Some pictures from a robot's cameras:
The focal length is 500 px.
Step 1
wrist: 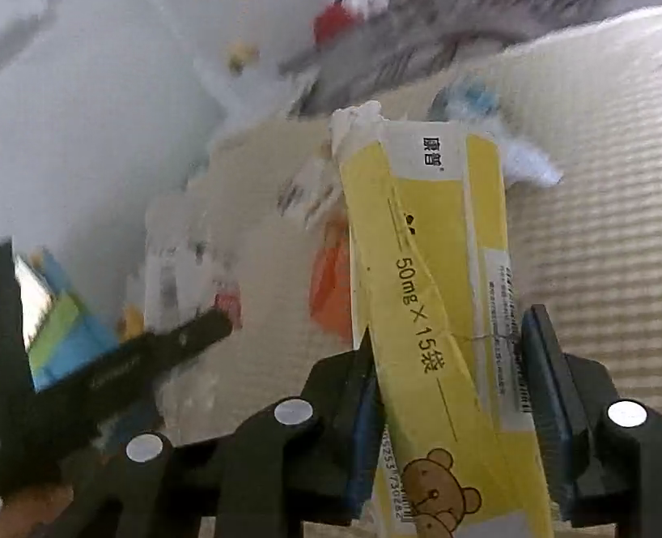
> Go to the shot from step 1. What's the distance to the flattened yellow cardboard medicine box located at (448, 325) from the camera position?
10.2 cm
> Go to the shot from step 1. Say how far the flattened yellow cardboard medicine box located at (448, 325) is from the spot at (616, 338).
16.3 cm
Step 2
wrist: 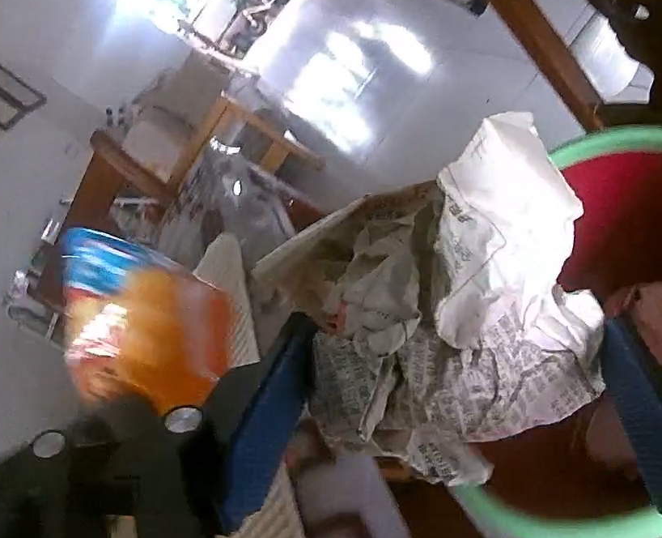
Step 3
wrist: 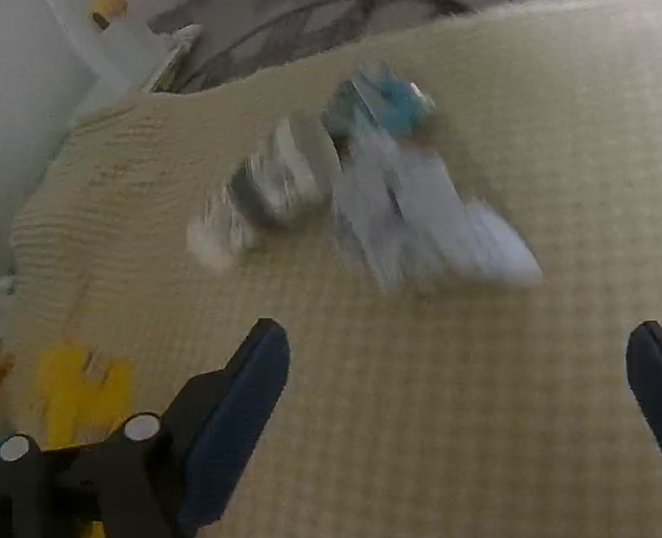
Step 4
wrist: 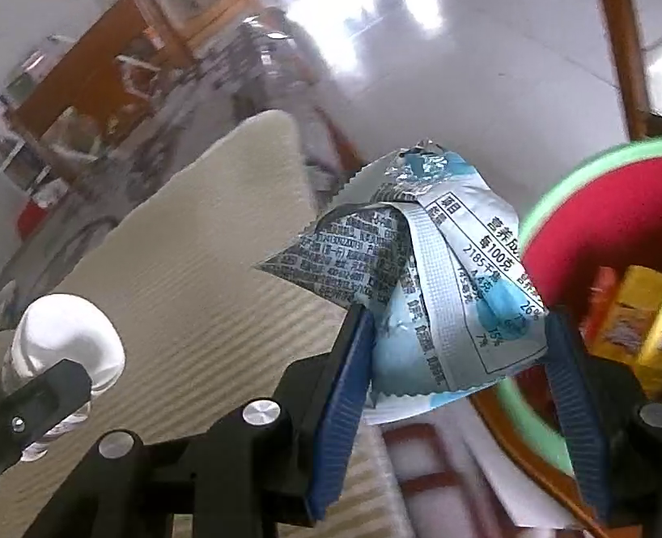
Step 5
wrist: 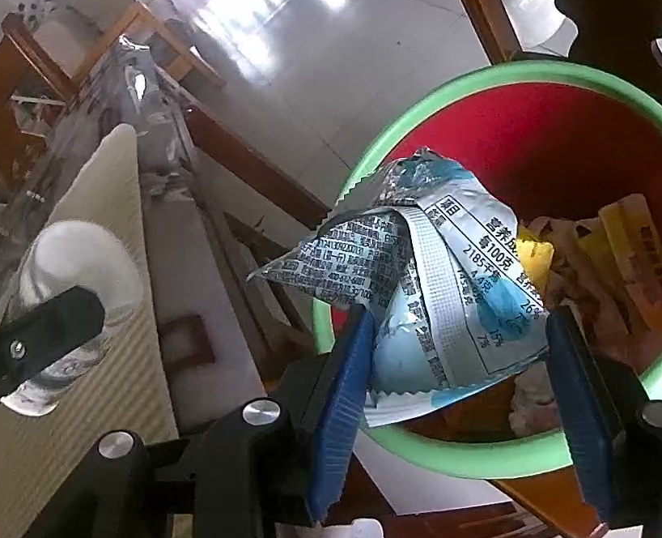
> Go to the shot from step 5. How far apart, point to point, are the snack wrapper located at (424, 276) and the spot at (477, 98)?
24.8 cm
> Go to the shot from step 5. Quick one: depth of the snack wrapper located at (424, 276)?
10.8 cm
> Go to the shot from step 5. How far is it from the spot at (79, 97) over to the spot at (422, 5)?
126.4 cm
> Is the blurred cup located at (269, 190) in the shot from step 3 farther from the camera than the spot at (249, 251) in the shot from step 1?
no
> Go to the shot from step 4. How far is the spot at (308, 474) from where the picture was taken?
7.2 cm
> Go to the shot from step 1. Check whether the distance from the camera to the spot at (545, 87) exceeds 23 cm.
yes
